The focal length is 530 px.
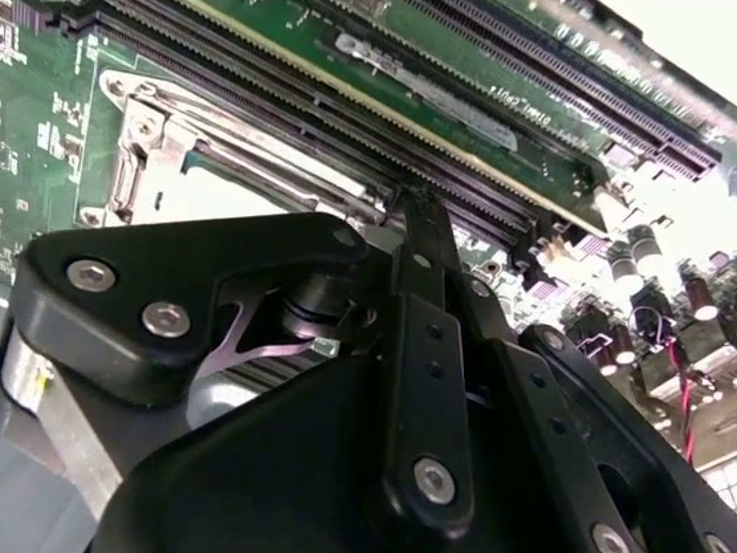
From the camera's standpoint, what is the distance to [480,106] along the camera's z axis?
5.05 inches

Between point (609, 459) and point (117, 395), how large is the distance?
8.9cm

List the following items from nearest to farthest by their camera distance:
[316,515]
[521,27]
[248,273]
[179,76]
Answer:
[316,515], [248,273], [521,27], [179,76]

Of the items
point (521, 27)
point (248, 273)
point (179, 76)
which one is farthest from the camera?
point (179, 76)

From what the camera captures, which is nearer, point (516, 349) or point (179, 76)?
point (516, 349)

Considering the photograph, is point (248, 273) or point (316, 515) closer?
point (316, 515)

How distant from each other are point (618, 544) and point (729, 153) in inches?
4.41

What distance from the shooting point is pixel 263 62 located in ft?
0.442

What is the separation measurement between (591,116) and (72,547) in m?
0.211

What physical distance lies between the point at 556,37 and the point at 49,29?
0.123 m

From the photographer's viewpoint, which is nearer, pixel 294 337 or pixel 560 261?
pixel 294 337

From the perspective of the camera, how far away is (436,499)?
63mm

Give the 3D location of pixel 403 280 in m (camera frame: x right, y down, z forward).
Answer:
(0.007, 0.001, 0.110)

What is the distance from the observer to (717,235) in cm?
15.0

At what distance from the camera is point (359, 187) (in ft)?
0.520

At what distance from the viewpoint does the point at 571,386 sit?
0.113 metres

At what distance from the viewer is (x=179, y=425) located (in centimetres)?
7.5

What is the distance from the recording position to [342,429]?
76 millimetres

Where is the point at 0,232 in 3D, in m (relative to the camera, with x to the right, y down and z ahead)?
(-0.142, -0.017, 0.203)

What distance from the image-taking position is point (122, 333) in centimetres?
6.9

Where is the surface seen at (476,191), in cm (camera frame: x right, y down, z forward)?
(3.1, -2.4, 15.0)

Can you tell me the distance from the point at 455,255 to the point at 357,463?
0.074 meters

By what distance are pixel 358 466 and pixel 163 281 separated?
0.040 m
